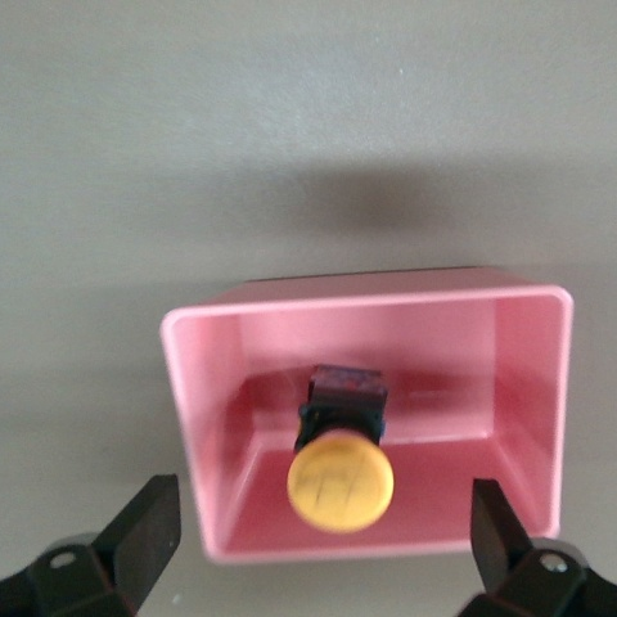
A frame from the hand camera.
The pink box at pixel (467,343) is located 0.119 m from the end effector's fingertips.
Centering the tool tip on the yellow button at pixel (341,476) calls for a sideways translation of 0.003 m right.
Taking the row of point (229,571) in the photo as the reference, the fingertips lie above it.
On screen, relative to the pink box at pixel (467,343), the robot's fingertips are lower.
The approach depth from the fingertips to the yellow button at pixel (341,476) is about 0.014 m.
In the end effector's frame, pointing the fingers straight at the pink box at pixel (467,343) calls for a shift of 0.065 m right and 0.032 m up.
